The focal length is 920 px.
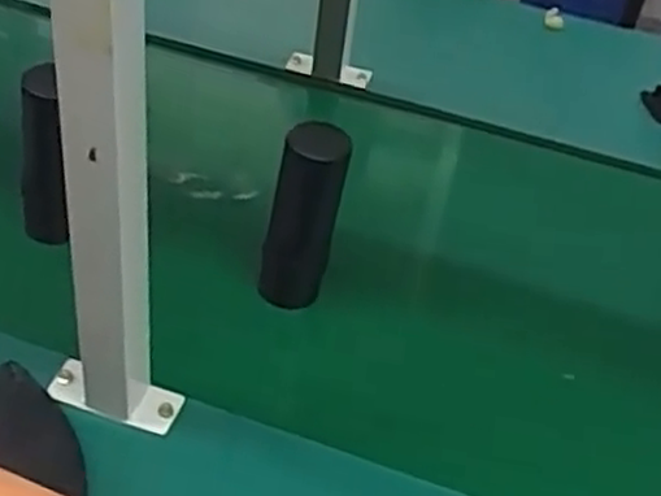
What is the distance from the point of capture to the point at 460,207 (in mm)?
1135

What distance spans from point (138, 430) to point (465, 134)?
0.564 metres

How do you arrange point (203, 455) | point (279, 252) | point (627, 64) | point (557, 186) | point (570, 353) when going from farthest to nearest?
point (627, 64) > point (557, 186) > point (570, 353) > point (279, 252) > point (203, 455)

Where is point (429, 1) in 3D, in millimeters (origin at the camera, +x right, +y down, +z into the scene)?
(144, -359, 1337)

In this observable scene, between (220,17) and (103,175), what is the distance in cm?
87.8

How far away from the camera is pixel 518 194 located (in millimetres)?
1094

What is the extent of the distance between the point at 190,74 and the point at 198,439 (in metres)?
0.603

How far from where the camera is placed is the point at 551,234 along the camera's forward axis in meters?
1.104

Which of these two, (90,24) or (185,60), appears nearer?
(90,24)

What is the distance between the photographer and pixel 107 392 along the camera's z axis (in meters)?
0.677

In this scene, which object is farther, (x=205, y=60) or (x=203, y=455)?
(x=205, y=60)

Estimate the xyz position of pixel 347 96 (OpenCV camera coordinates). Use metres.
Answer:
(0.020, -0.183, 1.113)

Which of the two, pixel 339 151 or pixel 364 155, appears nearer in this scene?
pixel 339 151

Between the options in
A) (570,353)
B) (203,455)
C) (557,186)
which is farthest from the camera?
(557,186)

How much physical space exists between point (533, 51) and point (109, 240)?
0.899 meters

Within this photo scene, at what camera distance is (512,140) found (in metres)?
1.069

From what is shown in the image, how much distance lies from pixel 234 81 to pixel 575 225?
45.2 centimetres

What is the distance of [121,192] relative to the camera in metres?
0.546

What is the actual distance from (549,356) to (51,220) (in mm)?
470

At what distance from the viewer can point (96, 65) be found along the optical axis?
0.484 meters

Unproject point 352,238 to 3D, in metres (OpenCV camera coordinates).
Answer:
(0.022, -0.010, 0.910)

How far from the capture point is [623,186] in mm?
1051

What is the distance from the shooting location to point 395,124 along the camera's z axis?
3.659ft
